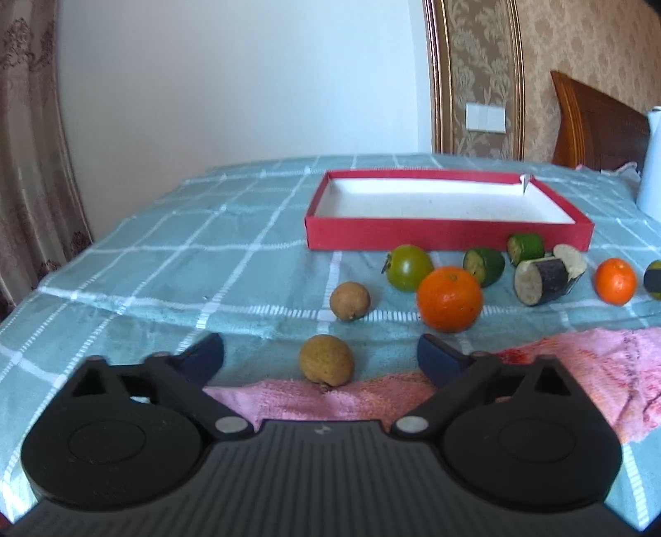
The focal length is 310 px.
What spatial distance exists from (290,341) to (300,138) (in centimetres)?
84.0

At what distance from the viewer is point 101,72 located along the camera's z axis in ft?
2.209

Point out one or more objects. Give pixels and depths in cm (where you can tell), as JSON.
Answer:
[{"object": "brown kiwi", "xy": [326, 360], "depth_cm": 14.8}, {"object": "small orange", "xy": [614, 281]}, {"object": "shallow red tray", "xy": [446, 236], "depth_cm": 26.6}, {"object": "wooden headboard", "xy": [595, 124]}, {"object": "pink towel", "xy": [570, 368]}, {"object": "green tomato", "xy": [409, 267], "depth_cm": 21.4}]

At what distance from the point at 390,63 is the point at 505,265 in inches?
33.96

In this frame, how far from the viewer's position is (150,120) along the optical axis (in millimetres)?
796

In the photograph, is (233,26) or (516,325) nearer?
(516,325)

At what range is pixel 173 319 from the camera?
217 mm

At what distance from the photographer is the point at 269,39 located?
0.746 m

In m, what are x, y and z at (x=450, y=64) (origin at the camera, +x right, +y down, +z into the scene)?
(0.402, -0.615, 0.760)

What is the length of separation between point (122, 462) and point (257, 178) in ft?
1.934

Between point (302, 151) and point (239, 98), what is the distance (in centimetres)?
26.6

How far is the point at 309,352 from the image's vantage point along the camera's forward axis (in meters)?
0.153

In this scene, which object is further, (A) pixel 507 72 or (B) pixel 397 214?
(A) pixel 507 72

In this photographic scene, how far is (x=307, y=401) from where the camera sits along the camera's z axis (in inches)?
5.27

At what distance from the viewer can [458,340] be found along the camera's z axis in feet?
0.577

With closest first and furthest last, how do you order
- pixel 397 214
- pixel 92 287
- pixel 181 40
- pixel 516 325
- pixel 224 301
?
pixel 516 325 < pixel 224 301 < pixel 92 287 < pixel 397 214 < pixel 181 40

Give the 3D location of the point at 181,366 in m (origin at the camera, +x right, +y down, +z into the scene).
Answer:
(-0.051, 0.038, 0.100)

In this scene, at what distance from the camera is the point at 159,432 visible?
0.052 meters
